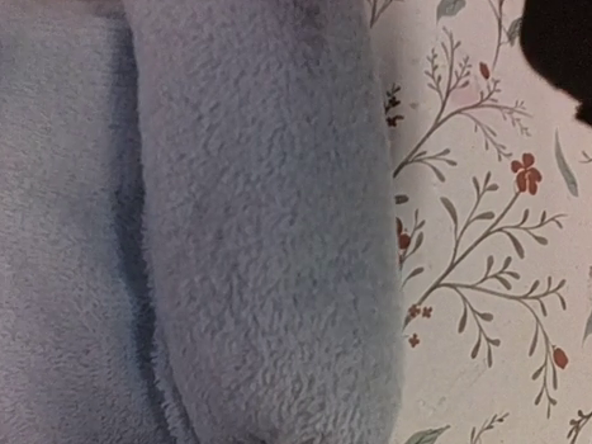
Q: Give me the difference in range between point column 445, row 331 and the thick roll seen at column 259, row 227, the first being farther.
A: 0.041 m
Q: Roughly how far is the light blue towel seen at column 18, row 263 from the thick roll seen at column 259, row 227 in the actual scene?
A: 0.068 m
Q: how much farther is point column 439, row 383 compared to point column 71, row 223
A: 0.023 m
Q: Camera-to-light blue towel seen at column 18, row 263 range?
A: 0.101 m
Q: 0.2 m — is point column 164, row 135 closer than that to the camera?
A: yes
